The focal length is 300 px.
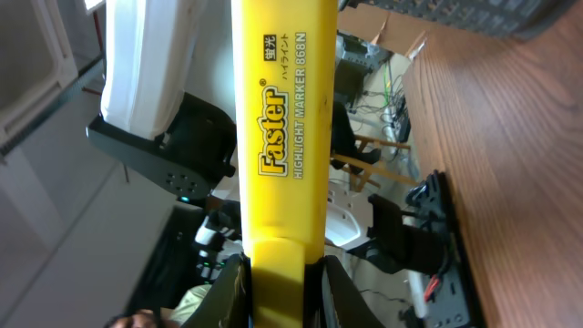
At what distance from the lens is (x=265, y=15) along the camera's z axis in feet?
0.225

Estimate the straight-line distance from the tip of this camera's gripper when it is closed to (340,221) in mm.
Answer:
275

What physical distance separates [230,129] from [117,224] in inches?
167.67

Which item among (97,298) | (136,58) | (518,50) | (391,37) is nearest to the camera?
(136,58)

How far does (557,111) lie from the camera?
343 millimetres

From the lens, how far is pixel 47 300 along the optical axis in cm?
320.6

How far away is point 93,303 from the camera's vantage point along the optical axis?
134.28 inches

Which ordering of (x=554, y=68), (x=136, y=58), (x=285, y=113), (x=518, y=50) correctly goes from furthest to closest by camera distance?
(x=518, y=50) > (x=554, y=68) > (x=136, y=58) > (x=285, y=113)

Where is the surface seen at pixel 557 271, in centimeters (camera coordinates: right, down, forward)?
(26.7, 10.8, 29.2)

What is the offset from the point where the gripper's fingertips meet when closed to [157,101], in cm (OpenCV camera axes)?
(-10.7, -8.5, 14.5)

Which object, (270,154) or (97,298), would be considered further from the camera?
(97,298)

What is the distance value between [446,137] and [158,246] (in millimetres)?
4250

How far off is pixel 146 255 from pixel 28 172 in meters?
1.684

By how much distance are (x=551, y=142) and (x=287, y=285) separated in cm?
40.1

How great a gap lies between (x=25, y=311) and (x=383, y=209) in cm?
422.1

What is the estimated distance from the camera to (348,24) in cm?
73.0

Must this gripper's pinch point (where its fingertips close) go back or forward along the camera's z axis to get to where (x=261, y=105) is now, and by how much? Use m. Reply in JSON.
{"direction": "back", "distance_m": 0.020}

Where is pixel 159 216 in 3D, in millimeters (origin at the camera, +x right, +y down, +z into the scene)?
(-1841, 764, 4208)

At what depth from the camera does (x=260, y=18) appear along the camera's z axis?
0.226 ft

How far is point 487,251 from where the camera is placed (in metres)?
0.374

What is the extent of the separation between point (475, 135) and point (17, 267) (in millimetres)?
4112

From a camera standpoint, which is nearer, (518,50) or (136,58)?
(136,58)

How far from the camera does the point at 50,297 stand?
322.6 centimetres

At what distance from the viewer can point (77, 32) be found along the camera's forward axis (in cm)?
275.5

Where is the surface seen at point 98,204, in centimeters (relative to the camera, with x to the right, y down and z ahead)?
(-249.8, 54.8, 385.8)

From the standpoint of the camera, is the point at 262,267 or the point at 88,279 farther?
the point at 88,279

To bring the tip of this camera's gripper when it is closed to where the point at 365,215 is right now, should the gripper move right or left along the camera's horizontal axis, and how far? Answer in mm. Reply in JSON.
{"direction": "right", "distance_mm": 97}
